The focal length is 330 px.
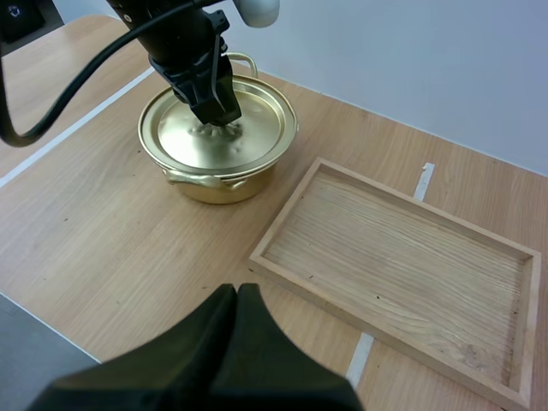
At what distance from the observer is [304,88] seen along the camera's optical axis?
52.1 cm

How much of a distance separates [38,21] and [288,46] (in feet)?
6.930

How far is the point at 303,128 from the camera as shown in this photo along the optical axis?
18.44 inches

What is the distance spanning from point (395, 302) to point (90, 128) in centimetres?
43.9

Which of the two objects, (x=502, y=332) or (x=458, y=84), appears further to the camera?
(x=458, y=84)

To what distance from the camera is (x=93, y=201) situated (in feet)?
1.252

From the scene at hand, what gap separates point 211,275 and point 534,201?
405 mm

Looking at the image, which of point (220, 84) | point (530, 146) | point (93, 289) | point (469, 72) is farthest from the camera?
point (530, 146)

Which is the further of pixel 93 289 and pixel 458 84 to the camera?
pixel 458 84

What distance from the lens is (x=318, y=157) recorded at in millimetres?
439

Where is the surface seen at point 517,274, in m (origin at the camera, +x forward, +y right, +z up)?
(0.345, 0.253, -0.069)

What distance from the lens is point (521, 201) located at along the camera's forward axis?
0.411 meters

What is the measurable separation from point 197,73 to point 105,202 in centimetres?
20.0

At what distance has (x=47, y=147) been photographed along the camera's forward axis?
0.425m

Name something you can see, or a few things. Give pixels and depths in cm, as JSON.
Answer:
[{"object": "tray", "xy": [402, 258], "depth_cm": 35.0}]

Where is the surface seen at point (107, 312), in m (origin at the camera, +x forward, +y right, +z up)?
(0.311, -0.159, -0.098)

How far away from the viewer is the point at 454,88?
41.4 cm

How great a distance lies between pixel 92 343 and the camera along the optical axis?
0.968 ft
